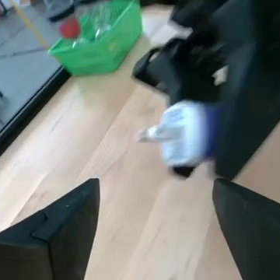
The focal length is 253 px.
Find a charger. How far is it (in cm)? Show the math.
Position in the image: (186, 140)
Edges: (166, 110), (208, 159)
Size in the image = √((208 - 166)² + (159 - 110)²) = 65 px
Actual size ≈ 3.2 cm
Depth = focal length × actual size / size in the image = 253 × 3.2 / 65 = 12.5 cm
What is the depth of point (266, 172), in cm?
18.5
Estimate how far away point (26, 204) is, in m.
0.263
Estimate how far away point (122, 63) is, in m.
0.396
